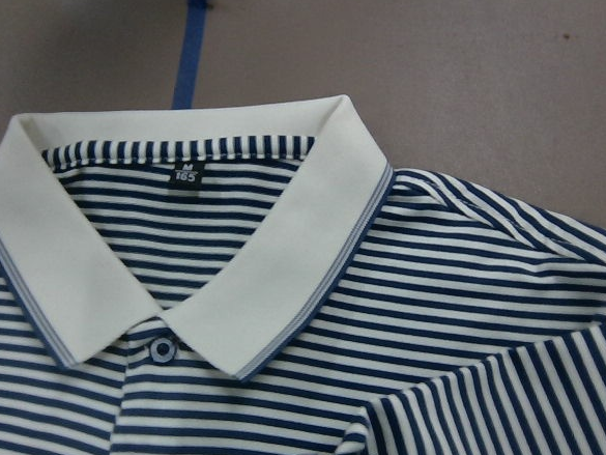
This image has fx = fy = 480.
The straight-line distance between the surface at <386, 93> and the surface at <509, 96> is 2.3 inches.
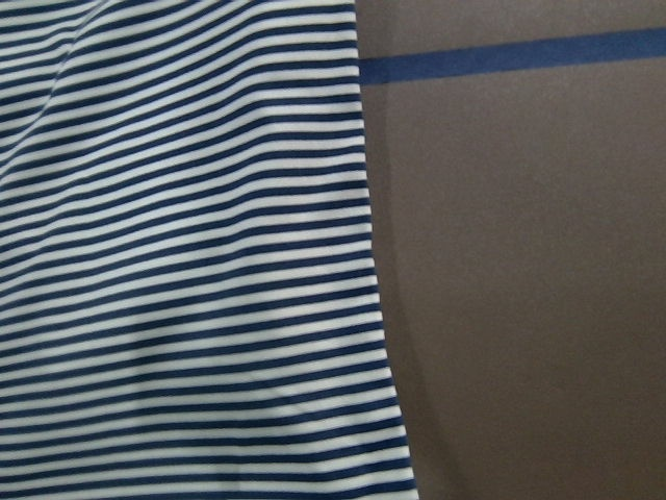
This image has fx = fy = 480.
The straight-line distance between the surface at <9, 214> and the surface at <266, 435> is 5.6 inches.
